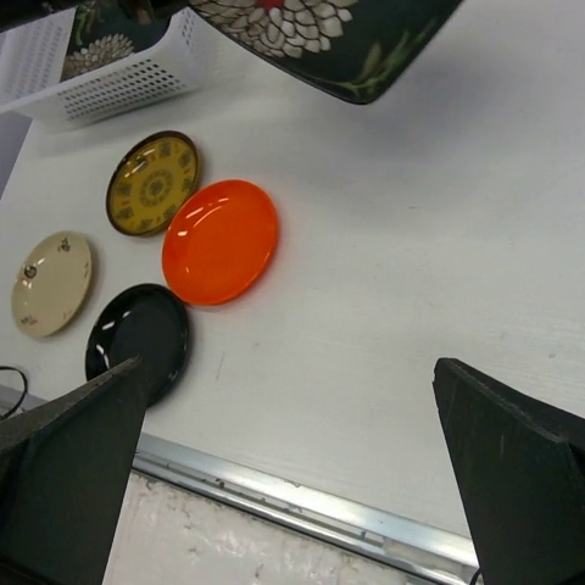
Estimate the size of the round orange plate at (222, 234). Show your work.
True size ≈ 14.8 cm
Edge pixels: (172, 290), (266, 195)
Size in the image = √((266 - 172)² + (290 - 195)²) = 134 px
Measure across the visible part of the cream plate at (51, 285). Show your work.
True size ≈ 14.9 cm
Edge pixels: (30, 336), (74, 232)
Size in the image = √((74 - 30)² + (336 - 232)²) = 113 px
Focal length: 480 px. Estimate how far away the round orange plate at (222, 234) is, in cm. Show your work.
Depth = focal length × true size / size in the image = 480 × 14.8 / 134 = 53.0 cm
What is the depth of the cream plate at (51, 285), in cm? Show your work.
Depth = focal length × true size / size in the image = 480 × 14.9 / 113 = 63.3 cm
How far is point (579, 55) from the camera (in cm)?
43.0
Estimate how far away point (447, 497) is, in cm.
36.8
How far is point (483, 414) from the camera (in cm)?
11.1
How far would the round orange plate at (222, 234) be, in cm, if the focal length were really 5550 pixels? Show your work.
Depth = focal length × true size / size in the image = 5550 × 14.8 / 134 = 613.0 cm
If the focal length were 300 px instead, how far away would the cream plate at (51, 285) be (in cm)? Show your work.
Depth = focal length × true size / size in the image = 300 × 14.9 / 113 = 39.6 cm
